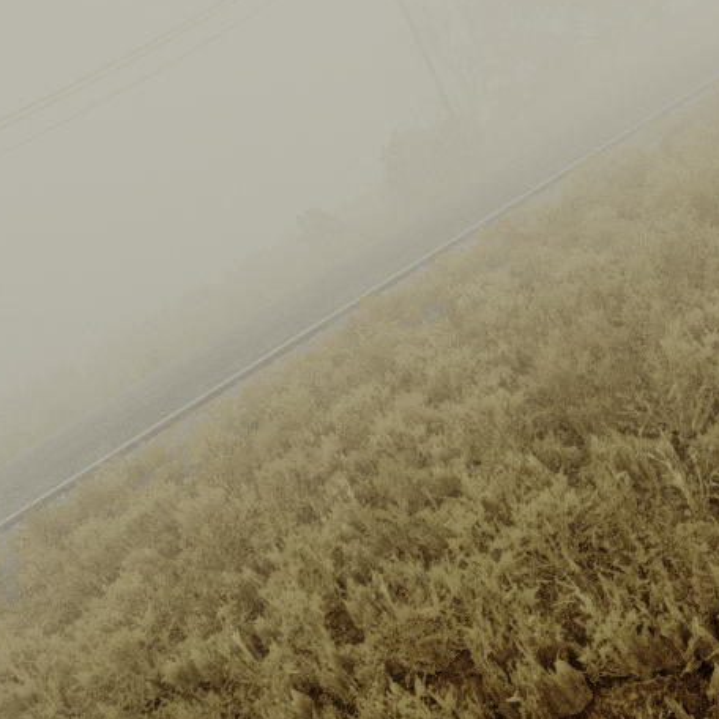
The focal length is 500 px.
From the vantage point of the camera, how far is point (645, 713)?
2.31 m

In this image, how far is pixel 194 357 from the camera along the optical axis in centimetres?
1558

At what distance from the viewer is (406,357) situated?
252 inches

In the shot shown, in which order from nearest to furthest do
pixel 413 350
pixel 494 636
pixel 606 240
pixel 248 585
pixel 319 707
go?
pixel 494 636 → pixel 319 707 → pixel 248 585 → pixel 413 350 → pixel 606 240

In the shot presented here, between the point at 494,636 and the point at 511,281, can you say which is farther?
the point at 511,281

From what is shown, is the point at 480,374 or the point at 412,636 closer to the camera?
the point at 412,636

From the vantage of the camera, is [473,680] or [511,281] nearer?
[473,680]

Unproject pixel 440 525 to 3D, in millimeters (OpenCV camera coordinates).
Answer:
(608, 1250, 3750)

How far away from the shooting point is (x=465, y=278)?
917 cm

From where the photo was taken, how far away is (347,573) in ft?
12.2

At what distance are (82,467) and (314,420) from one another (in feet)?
22.3

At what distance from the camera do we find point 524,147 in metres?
22.8

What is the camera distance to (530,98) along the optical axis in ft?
99.8

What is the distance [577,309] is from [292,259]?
24943 mm

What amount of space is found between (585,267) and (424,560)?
4336 millimetres

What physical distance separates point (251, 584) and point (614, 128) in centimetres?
1570

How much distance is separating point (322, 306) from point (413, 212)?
35.6 feet

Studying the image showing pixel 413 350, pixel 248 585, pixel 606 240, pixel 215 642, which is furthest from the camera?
pixel 606 240

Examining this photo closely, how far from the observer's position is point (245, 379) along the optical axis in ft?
35.8

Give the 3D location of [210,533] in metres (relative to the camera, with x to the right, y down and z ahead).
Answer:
(-1.39, 1.62, 4.65)

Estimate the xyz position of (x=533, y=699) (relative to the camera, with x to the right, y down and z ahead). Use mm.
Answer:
(812, 1585, 2311)

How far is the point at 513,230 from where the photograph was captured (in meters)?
9.43
